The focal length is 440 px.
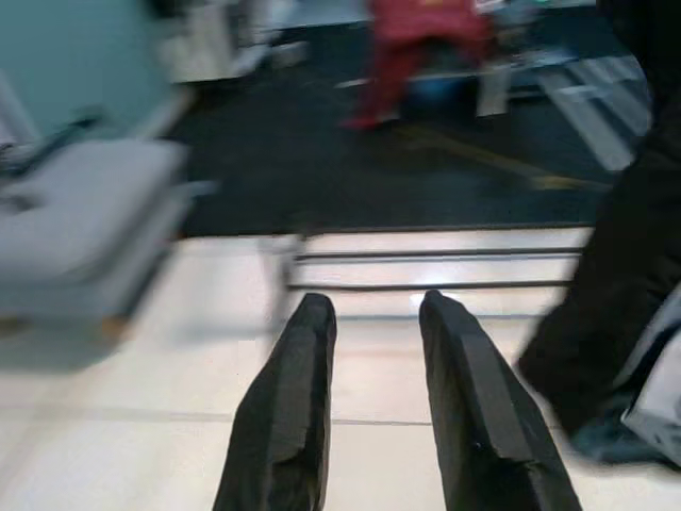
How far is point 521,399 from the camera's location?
6.6 cm

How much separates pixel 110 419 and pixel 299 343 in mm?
1038

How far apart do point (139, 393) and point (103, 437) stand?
0.346ft

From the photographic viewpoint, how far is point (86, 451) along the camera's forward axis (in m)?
0.883

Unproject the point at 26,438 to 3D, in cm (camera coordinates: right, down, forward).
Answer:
(-67.0, 38.4, 90.8)

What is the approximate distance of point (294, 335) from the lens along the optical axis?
0.078 m

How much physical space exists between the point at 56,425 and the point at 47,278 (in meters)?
0.325

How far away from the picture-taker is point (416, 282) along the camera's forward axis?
1.146 m

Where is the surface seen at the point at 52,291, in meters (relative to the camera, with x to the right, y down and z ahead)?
(-0.602, 0.074, 0.888)

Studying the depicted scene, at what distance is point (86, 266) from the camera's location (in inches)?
34.01

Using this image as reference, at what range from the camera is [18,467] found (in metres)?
0.869

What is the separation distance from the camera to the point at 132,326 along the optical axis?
110.4cm

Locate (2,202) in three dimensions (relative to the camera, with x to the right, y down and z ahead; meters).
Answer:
(-0.772, -0.119, 0.972)

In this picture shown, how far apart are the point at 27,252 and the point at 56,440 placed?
0.395m

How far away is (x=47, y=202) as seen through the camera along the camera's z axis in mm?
965

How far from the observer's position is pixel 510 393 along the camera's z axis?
0.066 metres
